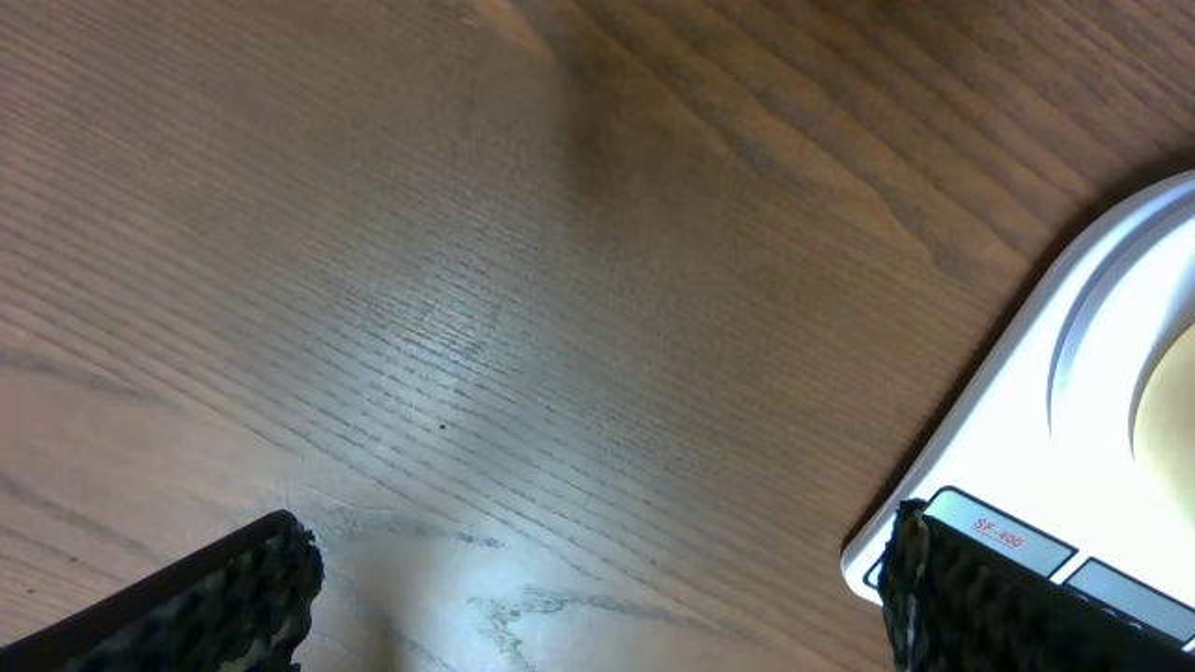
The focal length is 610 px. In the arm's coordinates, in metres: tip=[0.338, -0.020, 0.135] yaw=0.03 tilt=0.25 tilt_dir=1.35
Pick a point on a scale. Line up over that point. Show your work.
Scale: at (1027, 475)
Spot straight below the gripper: (575, 344)
Error right in the picture ≈ 0.172 m
Error up in the picture ≈ -0.045 m
Picture right, in the arm's axes = (cos(yaw), sin(yaw)) = (cos(0.03), sin(0.03)) = (1.000, 0.030)
Picture up, in the arm's axes = (-sin(yaw), cos(yaw)) = (-0.030, 1.000)
Move = error right · picture right + error up · picture up = 0.172 · (1.000, 0.030) + (-0.045) · (-0.030, 1.000) = (0.173, -0.040) m
New position = tip + move = (0.338, -0.020) + (0.173, -0.040) = (0.511, -0.060) m
Distance to move = √(0.173² + (-0.040)²) = 0.178 m
Lined up before the move (within 0.02 m)? 0.178 ≥ 0.02, so no
